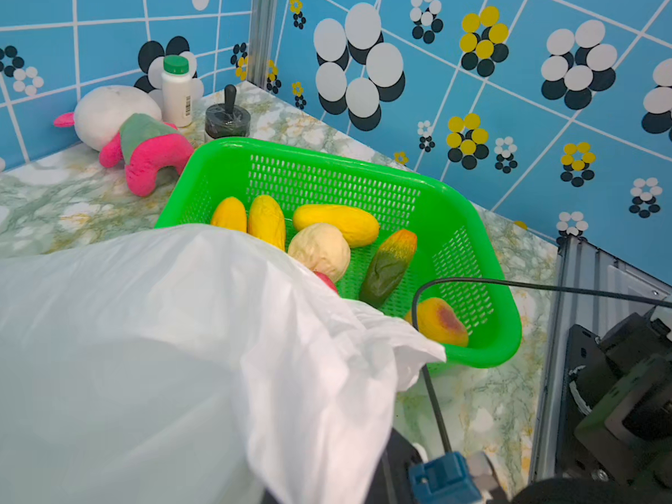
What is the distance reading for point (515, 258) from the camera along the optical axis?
0.62m

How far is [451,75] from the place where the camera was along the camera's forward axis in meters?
0.66

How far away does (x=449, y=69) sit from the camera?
0.66m

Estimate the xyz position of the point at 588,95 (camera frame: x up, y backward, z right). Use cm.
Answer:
(22.8, -58.9, 38.5)

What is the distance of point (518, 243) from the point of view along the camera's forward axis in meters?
0.65

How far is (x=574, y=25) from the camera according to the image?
1.811 ft

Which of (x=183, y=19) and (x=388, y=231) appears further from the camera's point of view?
(x=183, y=19)

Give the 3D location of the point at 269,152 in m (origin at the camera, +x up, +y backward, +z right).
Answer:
(0.126, -0.486, -0.088)

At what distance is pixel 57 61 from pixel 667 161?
2.953ft

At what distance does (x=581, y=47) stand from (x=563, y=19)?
0.05 m

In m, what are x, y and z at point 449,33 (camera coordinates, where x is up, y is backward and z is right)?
(0.352, -0.628, 0.192)

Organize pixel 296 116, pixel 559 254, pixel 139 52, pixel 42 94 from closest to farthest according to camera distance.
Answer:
pixel 42 94, pixel 139 52, pixel 559 254, pixel 296 116

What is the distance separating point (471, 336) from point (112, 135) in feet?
1.71

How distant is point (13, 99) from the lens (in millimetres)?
453

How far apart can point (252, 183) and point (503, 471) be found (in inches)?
16.11

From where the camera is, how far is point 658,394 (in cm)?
19.7

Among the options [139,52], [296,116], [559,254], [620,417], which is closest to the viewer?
[620,417]

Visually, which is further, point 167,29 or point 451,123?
point 451,123

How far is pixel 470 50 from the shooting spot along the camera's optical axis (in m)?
0.63

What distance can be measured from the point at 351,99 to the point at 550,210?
1.382 ft

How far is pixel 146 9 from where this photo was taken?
545 mm

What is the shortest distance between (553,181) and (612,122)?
11.7 cm

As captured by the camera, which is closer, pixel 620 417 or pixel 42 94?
pixel 620 417
